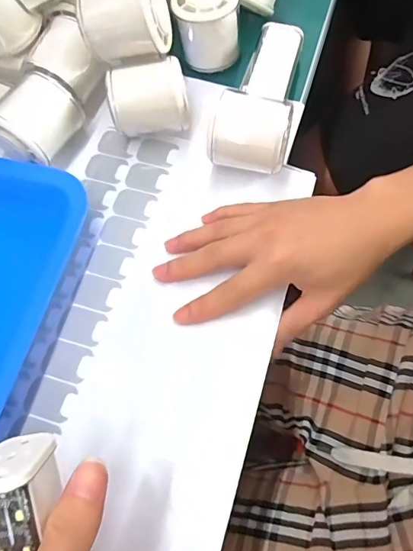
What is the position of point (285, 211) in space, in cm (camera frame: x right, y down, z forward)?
(5.6, -4.5, 30.7)

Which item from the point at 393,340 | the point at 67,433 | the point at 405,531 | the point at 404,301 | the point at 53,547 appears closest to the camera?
the point at 53,547

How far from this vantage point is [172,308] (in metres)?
0.324

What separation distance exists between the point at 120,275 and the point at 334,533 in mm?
304

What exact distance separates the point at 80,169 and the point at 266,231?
17.9 cm

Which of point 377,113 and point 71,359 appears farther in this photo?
point 377,113

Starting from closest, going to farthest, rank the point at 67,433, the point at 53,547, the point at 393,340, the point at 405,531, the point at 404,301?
the point at 53,547
the point at 67,433
the point at 405,531
the point at 393,340
the point at 404,301

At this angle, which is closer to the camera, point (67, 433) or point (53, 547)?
point (53, 547)

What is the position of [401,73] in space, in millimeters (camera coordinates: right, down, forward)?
(277, -287, 597)

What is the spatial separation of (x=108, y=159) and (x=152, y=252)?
0.099 m

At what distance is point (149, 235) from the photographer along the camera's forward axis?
0.346 meters

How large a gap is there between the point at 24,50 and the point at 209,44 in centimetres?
16.2

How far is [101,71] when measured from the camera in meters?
0.363

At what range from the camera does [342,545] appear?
40.0cm

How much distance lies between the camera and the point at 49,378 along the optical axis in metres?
0.314

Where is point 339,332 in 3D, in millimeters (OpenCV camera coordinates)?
(145, 62, 474)

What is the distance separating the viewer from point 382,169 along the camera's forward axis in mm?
586

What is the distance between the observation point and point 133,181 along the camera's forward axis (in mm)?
367

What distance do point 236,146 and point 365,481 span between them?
1.052 feet

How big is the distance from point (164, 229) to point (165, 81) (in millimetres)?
123

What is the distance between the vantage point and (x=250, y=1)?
1.264 ft

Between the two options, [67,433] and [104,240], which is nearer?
[67,433]

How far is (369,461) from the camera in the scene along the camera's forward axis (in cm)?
40.1
